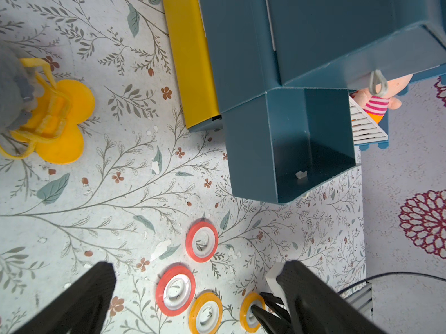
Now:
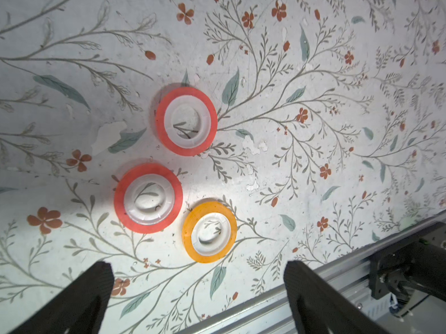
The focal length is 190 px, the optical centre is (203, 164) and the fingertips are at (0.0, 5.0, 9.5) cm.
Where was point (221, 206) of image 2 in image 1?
[214, 296]
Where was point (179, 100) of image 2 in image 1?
[200, 228]
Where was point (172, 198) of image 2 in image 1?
[189, 290]
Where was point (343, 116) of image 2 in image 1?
[281, 235]
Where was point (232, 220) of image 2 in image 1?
[220, 306]
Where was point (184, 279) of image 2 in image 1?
out of view
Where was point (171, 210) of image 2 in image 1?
[187, 298]
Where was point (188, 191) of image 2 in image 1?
[196, 284]
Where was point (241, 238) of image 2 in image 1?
[223, 320]
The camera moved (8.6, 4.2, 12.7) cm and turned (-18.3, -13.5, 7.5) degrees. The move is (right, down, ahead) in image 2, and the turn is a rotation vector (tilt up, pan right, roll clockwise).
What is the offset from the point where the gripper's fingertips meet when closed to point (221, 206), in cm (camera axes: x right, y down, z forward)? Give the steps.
In image 1: (214, 296)
Lens distortion: small
Without the rotation = (214, 296) rotated by (18.3, 13.5, -7.5) degrees = (268, 219)
Disparity in x = 268 - 221 = 47 px
Pixels from centre = 268 - 203 = 65 px
Depth = (focal length * move right - pixels from centre * move ahead) / disparity = (190 * 8.6 - 65 * 12.7) / 47 = (1634 - 825.5) / 47 = 808.5 / 47 = 17.2 cm
Right of the camera ≈ 1.6 cm
Down from the camera ≈ 3.6 cm
Offset = (right, down, depth) - fingertips = (1.6, 3.6, 17.2) - (0.0, 5.0, 9.5) = (1.6, -1.4, 7.7) cm
Between the fingers? no
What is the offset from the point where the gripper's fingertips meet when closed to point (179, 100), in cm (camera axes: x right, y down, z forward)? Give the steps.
In image 1: (200, 228)
Lens distortion: small
Without the rotation = (200, 228) rotated by (18.3, 13.5, -7.5) degrees = (249, 163)
Disparity in x = 249 - 179 = 70 px
Pixels from centre = 249 - 203 = 46 px
Depth = (focal length * move right - pixels from centre * move ahead) / disparity = (190 * 8.6 - 46 * 12.7) / 70 = (1634 - 584.2) / 70 = 1049.8 / 70 = 15.0 cm
Right of the camera ≈ -1.9 cm
Down from the camera ≈ -4.8 cm
Offset = (right, down, depth) - fingertips = (-1.9, -4.8, 15.0) - (0.0, 5.0, 9.5) = (-1.9, -9.8, 5.5) cm
Between the fingers? no
